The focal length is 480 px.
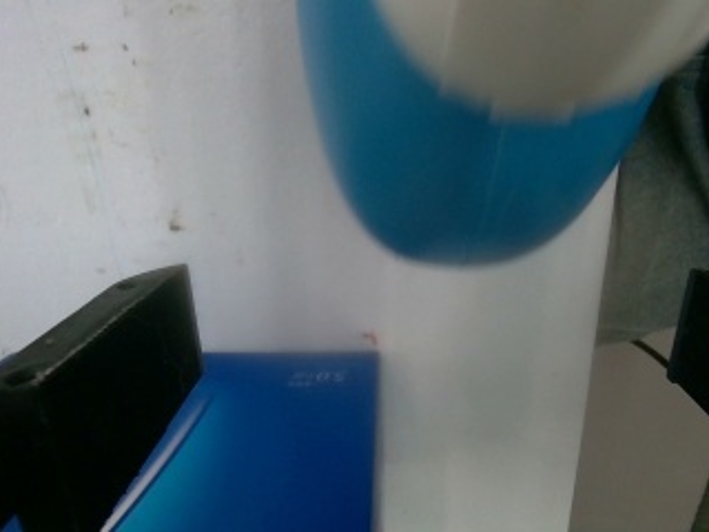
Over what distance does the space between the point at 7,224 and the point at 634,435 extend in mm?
1218

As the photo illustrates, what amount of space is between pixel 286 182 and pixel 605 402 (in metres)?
1.03

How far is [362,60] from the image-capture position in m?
0.14

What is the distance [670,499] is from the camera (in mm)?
1125

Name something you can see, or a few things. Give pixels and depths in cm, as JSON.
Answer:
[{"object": "blue box", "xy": [260, 442], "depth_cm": 23.6}]

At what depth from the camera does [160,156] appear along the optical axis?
0.28 m

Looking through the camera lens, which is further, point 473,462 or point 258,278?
point 473,462

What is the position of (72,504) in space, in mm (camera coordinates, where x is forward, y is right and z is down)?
(65, -37, 31)

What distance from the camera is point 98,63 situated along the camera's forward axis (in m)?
0.26

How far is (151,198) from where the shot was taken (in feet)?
0.94

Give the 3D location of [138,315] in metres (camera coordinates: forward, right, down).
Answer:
(0.080, -0.035, 0.008)

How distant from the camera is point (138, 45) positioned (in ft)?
0.84

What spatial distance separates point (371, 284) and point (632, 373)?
0.95 meters

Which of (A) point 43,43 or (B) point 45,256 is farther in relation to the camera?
(B) point 45,256

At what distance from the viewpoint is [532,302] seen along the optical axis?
0.957 feet

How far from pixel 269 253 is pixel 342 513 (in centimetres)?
15.3

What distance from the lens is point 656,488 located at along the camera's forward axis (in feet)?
3.66

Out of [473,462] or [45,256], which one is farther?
[473,462]
